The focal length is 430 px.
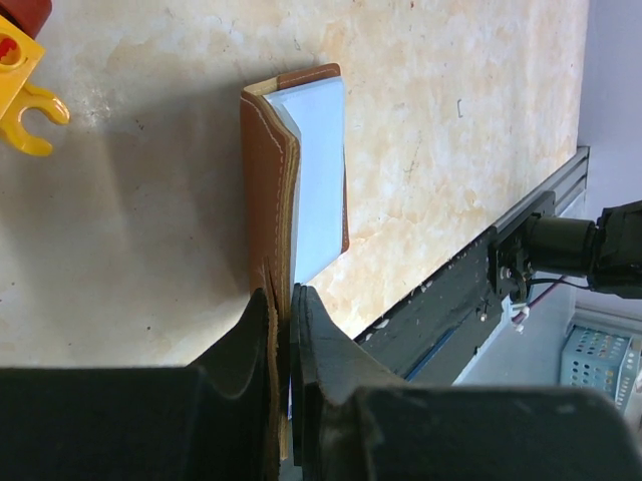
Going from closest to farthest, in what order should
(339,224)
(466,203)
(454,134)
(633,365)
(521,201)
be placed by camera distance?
(339,224) < (454,134) < (466,203) < (521,201) < (633,365)

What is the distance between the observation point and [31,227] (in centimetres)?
13.1

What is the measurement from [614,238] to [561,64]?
24.4 cm

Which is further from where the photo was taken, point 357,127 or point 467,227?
point 467,227

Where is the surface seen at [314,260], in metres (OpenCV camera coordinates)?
(-0.004, 0.010, 0.218)

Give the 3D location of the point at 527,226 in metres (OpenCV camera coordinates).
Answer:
(0.225, -0.015, 0.492)

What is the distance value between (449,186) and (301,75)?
0.664 feet

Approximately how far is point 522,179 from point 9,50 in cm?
49.8

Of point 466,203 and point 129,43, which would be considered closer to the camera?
point 129,43

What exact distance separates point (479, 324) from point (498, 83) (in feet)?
0.751

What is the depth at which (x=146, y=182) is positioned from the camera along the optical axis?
159 mm

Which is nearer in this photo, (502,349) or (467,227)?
(467,227)

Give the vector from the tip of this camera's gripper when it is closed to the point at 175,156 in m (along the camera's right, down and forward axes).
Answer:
(-0.046, -0.052, 0.018)

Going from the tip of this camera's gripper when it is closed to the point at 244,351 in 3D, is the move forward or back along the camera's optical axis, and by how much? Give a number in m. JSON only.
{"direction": "back", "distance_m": 0.059}

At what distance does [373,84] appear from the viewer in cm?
26.0

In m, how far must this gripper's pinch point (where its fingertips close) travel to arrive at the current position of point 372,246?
0.145

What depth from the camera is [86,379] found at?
32 mm

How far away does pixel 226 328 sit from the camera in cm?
20.0

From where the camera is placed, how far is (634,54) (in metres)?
0.629

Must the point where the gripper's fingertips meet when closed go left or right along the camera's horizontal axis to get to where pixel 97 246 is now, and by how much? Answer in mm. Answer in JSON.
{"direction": "left", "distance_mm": 68}

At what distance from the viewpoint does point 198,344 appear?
0.618 ft

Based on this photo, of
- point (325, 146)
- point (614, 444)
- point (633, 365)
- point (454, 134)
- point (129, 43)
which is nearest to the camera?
point (614, 444)

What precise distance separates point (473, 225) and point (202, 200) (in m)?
0.301

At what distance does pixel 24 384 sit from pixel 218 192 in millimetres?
158

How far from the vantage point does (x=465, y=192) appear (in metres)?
0.387

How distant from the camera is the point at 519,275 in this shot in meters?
0.473

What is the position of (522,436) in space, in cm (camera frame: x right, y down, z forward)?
(1.5, 1.4, 3.3)
